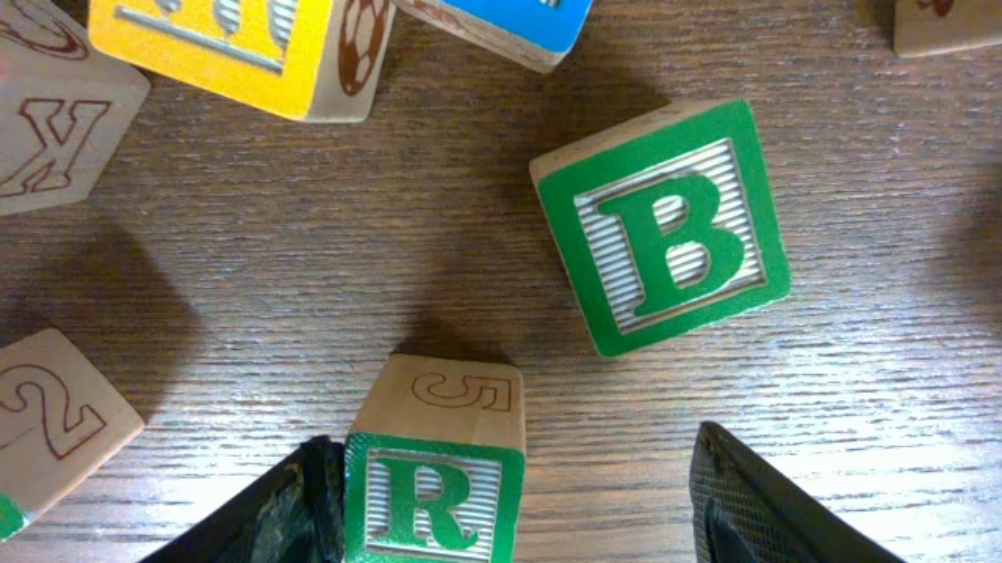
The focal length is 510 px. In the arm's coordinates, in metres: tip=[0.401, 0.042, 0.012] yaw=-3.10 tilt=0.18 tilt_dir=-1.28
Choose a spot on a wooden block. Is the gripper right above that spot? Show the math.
Wooden block: at (71, 421)
Where the gripper would land: (496, 462)
Error right in the image ≈ -0.090 m
Error up in the image ≈ 0.001 m
Image right, in the arm's axes = (cos(yaw), sin(yaw)) = (cos(-3.10), sin(-3.10)) = (-0.999, -0.042)
Image up, in the arm's axes = (-sin(yaw), cos(yaw)) = (0.042, -0.999)
Move = error right · image right + error up · image up = -0.090 · (-0.999, -0.042) + 0.001 · (0.042, -0.999) = (0.090, 0.003) m
New position = tip + move = (0.401, 0.042) + (0.090, 0.003) = (0.491, 0.045) m
Length of the move = √(0.090² + 0.003²) = 0.090 m
Lined up (within 0.02 m)? 0.090 ≥ 0.02, so no
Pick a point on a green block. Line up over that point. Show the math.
Green block: at (432, 491)
Where the gripper would land: (496, 462)
Error right in the image ≈ -0.010 m
Error up in the image ≈ 0.001 m
Image right, in the arm's axes = (cos(yaw), sin(yaw)) = (cos(-3.10), sin(-3.10)) = (-0.999, -0.042)
Image up, in the arm's axes = (-sin(yaw), cos(yaw)) = (0.042, -0.999)
Move = error right · image right + error up · image up = -0.010 · (-0.999, -0.042) + 0.001 · (0.042, -0.999) = (0.010, -0.001) m
New position = tip + move = (0.401, 0.042) + (0.010, -0.001) = (0.411, 0.041) m
Length of the move = √(0.010² + (-0.001)²) = 0.010 m
Lined up to begin with (within 0.02 m)? 0.010 < 0.02, so yes
